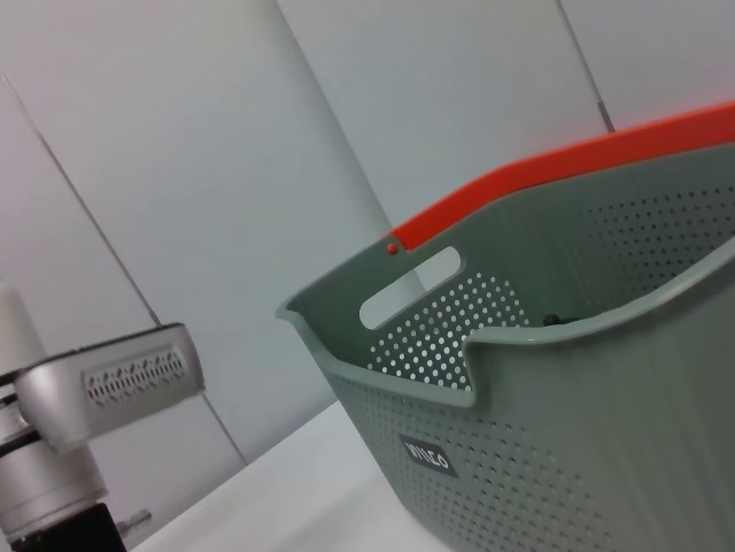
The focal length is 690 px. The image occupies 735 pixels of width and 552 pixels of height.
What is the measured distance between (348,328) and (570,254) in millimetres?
202

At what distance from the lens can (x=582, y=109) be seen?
0.538m

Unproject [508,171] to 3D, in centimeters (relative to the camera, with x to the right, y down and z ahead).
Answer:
(11.7, -9.4, 61.3)

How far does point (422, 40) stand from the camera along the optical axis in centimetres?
64.4

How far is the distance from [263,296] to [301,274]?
0.175ft

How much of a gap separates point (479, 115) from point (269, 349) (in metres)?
0.386

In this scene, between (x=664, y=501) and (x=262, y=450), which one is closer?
(x=664, y=501)

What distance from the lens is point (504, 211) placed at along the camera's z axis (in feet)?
2.033

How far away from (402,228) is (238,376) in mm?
338

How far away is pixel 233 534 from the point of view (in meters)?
0.674

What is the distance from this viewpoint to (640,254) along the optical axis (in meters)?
0.541

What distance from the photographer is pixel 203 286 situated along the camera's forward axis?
2.659ft

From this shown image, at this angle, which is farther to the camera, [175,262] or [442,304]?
[175,262]

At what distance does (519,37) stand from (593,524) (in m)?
0.389

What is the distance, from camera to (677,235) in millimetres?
504

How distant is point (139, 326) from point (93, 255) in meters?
0.092

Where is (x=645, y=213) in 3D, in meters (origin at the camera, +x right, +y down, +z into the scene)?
(0.200, -0.048, 0.517)

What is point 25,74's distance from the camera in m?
0.721

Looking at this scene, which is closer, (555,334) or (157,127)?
(555,334)

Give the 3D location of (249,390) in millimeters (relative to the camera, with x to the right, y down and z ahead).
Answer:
(-151, 134, 839)

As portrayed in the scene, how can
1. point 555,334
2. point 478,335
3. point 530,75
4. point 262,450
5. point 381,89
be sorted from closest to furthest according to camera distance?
point 555,334
point 478,335
point 530,75
point 381,89
point 262,450

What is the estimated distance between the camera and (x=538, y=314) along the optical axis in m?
0.635

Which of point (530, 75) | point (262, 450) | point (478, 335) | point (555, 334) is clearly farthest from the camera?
point (262, 450)
